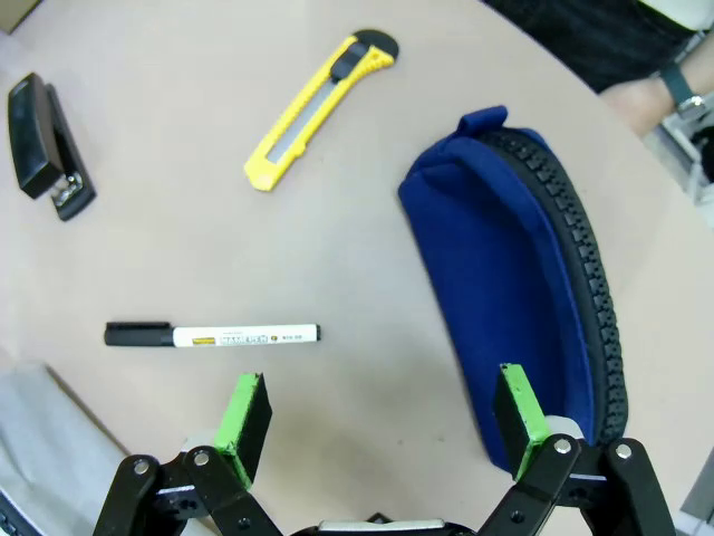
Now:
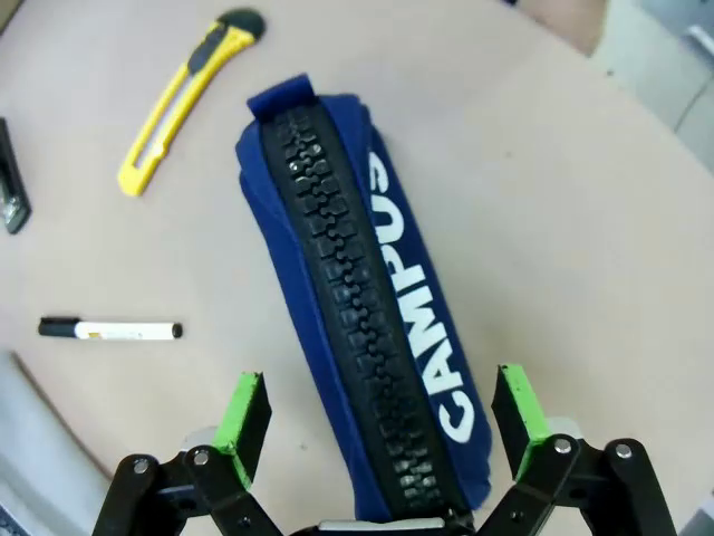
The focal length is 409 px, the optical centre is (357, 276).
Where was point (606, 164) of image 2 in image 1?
[641, 203]
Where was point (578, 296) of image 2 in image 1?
[631, 297]
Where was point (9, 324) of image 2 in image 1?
[45, 331]
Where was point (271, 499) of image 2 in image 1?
[403, 500]
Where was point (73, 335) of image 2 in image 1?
[165, 342]
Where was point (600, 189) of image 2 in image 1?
[639, 220]
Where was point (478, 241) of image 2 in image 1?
hidden
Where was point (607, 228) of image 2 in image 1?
[645, 248]
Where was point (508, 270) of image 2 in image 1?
hidden
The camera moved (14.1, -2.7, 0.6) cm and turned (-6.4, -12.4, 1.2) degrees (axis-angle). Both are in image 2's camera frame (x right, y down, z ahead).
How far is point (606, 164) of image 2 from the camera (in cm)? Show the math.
In image 1: (641, 203)
Lens distortion: too large to triangulate
Estimated depth: about 20.9 cm
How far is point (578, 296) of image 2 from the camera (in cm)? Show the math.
In image 1: (631, 297)
Lens distortion: too large to triangulate
Estimated depth: about 21.2 cm
